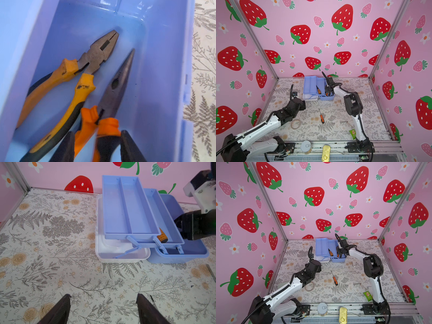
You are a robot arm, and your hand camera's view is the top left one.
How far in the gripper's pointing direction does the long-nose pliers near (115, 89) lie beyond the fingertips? 4.7 centimeters ahead.
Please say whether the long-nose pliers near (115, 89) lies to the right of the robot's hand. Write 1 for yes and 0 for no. 1
